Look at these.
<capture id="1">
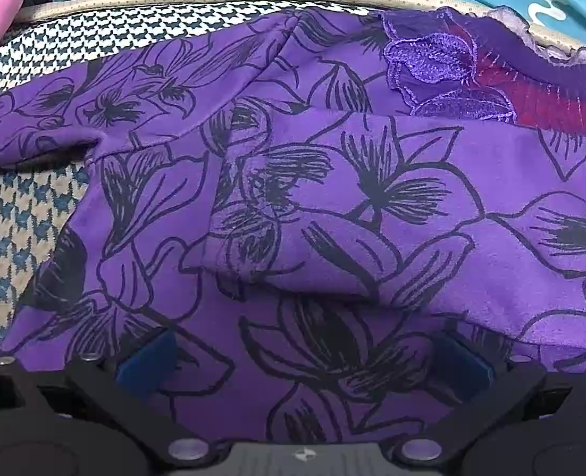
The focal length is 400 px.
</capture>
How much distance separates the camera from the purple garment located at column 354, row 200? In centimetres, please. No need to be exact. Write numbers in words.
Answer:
Eighteen centimetres.
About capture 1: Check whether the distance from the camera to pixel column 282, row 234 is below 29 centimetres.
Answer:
Yep.
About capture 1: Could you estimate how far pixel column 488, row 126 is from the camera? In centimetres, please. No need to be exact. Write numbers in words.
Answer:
Eighteen centimetres.
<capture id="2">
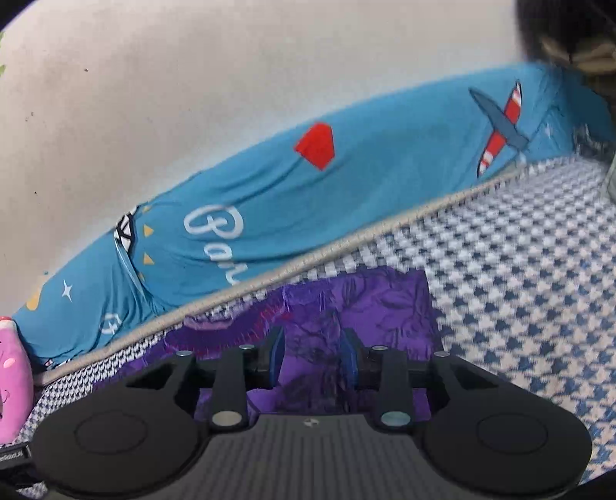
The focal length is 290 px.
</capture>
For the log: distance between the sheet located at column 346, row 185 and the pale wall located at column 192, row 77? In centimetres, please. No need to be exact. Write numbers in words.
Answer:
Thirty-one centimetres.
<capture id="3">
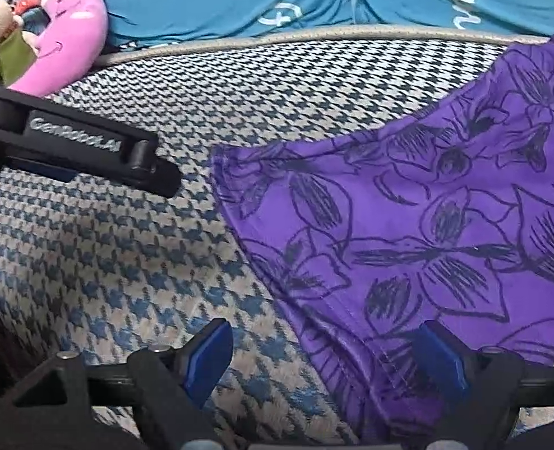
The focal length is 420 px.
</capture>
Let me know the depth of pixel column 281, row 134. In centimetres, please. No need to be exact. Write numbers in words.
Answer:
Thirty-nine centimetres.
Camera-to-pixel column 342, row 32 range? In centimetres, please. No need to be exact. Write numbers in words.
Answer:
Fifty-six centimetres.
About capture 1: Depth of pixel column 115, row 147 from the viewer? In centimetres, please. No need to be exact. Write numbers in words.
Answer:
Twenty centimetres.
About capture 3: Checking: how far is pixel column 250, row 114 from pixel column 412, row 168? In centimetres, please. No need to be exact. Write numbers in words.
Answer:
Twenty centimetres.
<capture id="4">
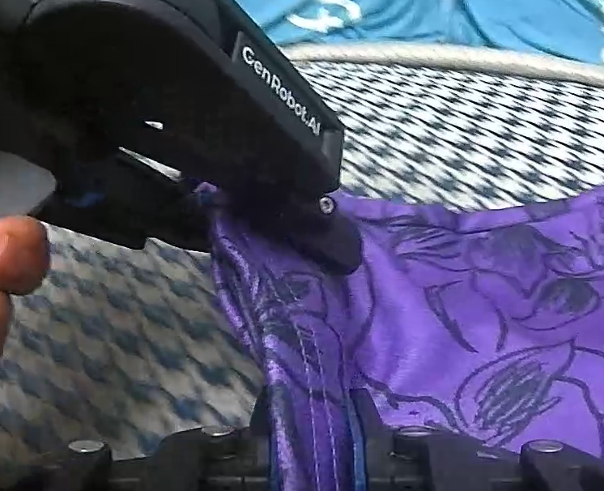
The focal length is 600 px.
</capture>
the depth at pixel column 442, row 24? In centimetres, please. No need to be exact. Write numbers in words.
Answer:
Fifty-one centimetres.
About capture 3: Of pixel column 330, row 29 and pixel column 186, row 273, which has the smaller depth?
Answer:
Pixel column 186, row 273.
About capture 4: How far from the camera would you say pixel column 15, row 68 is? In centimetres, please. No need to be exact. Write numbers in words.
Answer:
Twelve centimetres.
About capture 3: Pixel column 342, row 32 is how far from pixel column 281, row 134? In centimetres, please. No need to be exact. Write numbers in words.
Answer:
Twenty-seven centimetres.
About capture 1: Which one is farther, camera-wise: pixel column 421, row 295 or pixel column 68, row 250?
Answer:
Pixel column 68, row 250.
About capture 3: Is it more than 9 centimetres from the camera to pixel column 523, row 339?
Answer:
Yep.
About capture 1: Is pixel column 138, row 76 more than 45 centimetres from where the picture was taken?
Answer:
Nope.
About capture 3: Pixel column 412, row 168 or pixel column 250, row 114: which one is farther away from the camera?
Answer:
Pixel column 250, row 114.
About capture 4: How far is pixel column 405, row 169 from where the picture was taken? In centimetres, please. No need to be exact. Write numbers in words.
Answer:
Thirty-seven centimetres.
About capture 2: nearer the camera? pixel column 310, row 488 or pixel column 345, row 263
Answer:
Pixel column 310, row 488.
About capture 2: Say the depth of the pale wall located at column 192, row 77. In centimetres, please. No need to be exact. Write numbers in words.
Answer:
Thirty-six centimetres.
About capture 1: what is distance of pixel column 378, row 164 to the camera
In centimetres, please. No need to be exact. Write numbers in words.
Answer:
Nineteen centimetres.
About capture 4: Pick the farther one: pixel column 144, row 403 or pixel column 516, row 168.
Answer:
Pixel column 516, row 168.
